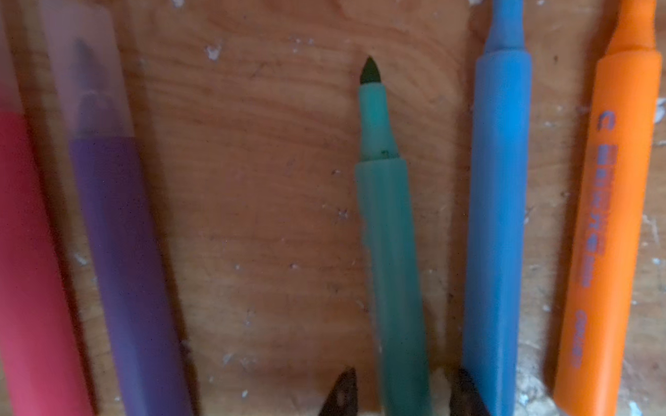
Of the spot at pixel (x=290, y=412) and the green pen near (x=386, y=227), the camera is farther from the spot at pixel (x=290, y=412).
The spot at pixel (x=392, y=183) appears at a camera distance of 0.091 meters.
Along the camera's viewing axis, the spot at pixel (x=436, y=345) is 0.104 meters out.
